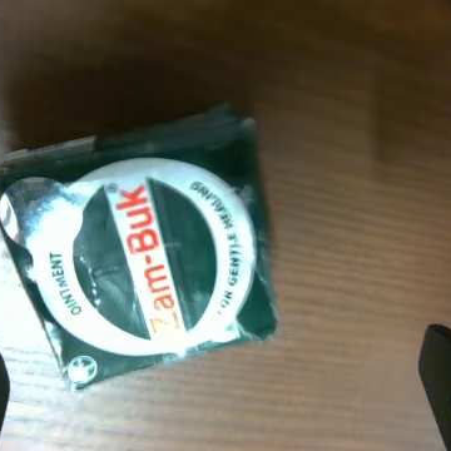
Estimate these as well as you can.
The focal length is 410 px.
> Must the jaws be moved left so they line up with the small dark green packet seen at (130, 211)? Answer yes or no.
Yes.
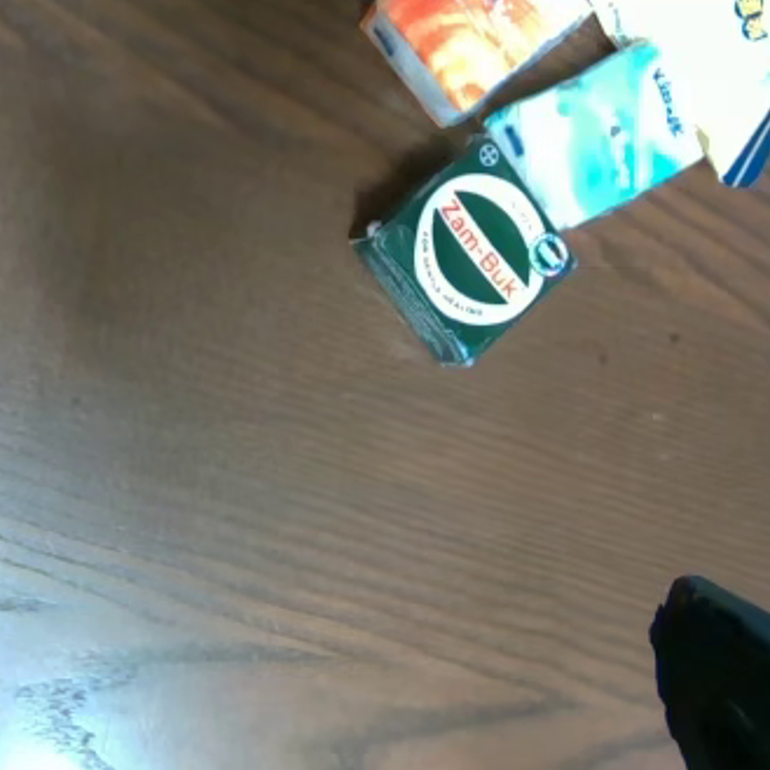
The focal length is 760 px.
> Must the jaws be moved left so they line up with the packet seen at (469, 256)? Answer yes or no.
No.
